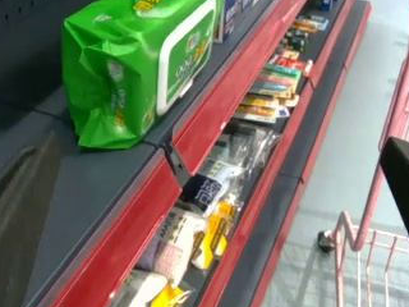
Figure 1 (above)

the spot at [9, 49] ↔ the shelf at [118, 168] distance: 11 in
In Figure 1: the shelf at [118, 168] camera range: 13 in
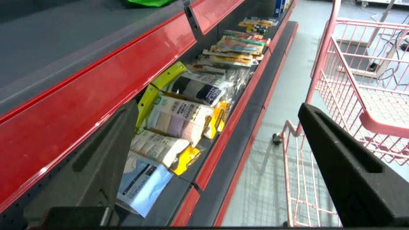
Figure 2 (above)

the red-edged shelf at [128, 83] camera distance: 7 in
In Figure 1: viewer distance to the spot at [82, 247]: 11 in
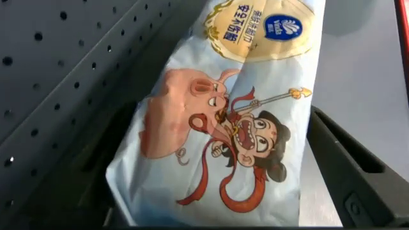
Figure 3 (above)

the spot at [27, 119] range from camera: 6 in
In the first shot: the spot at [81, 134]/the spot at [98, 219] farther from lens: the spot at [81, 134]
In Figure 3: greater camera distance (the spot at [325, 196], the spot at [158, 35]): the spot at [158, 35]
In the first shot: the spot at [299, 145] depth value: 62 in
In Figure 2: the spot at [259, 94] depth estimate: 56 in
